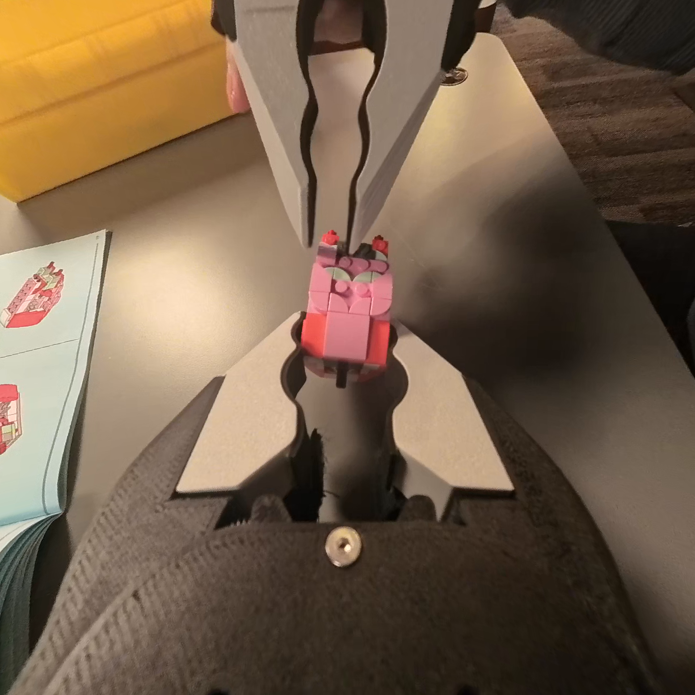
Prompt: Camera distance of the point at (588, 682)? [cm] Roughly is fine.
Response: roughly 4 cm

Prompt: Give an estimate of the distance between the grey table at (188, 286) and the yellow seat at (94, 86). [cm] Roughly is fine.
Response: roughly 17 cm

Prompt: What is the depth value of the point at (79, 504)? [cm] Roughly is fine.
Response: roughly 15 cm

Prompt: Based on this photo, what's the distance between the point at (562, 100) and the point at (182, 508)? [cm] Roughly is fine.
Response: roughly 196 cm

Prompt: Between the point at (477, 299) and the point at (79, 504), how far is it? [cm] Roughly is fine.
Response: roughly 24 cm

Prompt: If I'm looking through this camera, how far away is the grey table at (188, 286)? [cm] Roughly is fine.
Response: roughly 20 cm

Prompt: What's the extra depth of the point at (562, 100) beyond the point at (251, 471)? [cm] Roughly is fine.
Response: roughly 124 cm

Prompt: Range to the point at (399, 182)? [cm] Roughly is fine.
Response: roughly 23 cm

